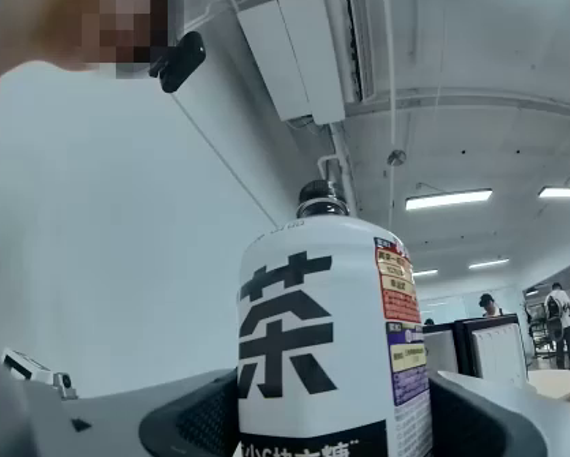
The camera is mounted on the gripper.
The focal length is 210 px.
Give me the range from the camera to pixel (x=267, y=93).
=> around 177.9 centimetres
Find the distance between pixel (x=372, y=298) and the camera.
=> around 6.3 centimetres
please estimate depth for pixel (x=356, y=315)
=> around 6.1 centimetres
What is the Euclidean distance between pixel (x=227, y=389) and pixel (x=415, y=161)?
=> around 347.5 centimetres
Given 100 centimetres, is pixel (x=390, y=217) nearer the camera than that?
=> nope
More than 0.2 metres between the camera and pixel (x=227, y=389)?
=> nope
